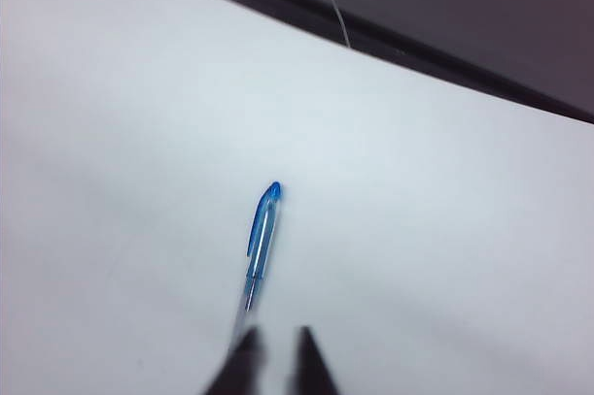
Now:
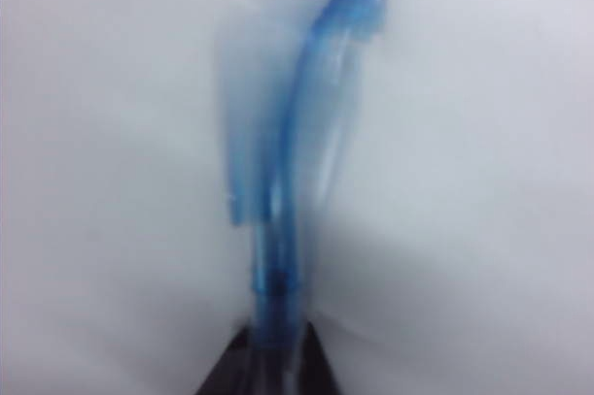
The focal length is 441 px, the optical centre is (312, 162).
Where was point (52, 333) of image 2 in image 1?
[175, 304]
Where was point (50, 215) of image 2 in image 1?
[179, 264]
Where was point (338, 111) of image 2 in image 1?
[262, 227]
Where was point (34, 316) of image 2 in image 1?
[170, 298]
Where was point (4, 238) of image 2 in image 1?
[164, 272]
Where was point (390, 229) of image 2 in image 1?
[278, 262]
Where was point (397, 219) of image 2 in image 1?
[280, 258]
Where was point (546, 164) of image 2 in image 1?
[320, 239]
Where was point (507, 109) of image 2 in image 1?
[307, 224]
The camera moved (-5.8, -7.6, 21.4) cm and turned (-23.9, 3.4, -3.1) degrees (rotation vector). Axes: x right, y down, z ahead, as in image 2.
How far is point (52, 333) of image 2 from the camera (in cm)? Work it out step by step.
In image 1: (175, 304)
Lens distortion: small
Without the rotation = (175, 304) rotated by (23.9, -3.4, 3.1) degrees = (149, 108)
Parallax in y = 108 - 333 = -225 px
Pixels from centre = 108 - 162 = -54 px
Depth = (focal length × move down - pixels from centre × move ahead) / parallax = (441 × (-7.6) - (-54) × 21.4) / (-225) = (-3351.6 - (-1155.6)) / (-225) = -2196 / (-225) = 9.8 cm
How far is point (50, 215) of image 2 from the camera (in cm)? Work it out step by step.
In image 1: (179, 264)
Lens distortion: small
Without the rotation = (179, 264) rotated by (23.9, -3.4, 3.1) degrees = (150, 69)
Parallax in y = 69 - 215 = -146 px
Pixels from centre = 69 - 162 = -93 px
Depth = (focal length × move down - pixels from centre × move ahead) / parallax = (441 × (-7.6) - (-93) × 21.4) / (-146) = (-3351.6 - (-1990.2)) / (-146) = -1361.4 / (-146) = 9.3 cm
